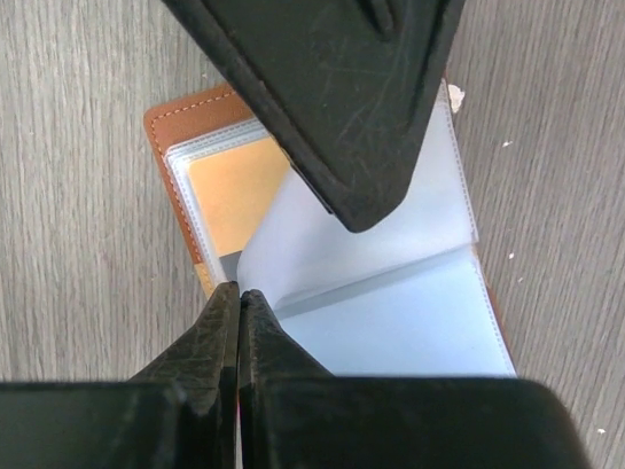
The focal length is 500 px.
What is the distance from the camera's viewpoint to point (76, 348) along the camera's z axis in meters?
0.187

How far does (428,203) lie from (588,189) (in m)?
0.071

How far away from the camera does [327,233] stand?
0.558ft

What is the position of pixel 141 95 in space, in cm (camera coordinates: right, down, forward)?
(-5.9, -4.8, 16.4)

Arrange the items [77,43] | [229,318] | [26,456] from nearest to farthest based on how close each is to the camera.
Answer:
[26,456]
[229,318]
[77,43]

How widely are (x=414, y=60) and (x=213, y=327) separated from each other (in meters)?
0.065

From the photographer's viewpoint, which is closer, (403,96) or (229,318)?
(403,96)

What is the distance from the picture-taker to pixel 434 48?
0.269 ft

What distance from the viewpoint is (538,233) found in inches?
8.09

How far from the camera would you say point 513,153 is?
194mm

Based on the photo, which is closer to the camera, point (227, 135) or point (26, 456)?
point (26, 456)

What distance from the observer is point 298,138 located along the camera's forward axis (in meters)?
0.081

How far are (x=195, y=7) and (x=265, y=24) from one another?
0.011 metres

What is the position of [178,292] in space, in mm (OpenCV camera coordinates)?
(-52, 23, 188)

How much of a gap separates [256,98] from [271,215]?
0.093 meters

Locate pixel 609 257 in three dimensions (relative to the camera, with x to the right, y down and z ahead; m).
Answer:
(0.118, 0.009, 0.214)

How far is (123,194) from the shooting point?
17.3 cm

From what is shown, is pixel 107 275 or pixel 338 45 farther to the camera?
pixel 107 275

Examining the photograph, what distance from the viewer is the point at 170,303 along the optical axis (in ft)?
0.619

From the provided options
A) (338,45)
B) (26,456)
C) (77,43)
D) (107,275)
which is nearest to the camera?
(26,456)

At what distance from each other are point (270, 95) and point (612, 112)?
168mm

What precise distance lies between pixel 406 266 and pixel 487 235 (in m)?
0.041

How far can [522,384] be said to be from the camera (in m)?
0.037
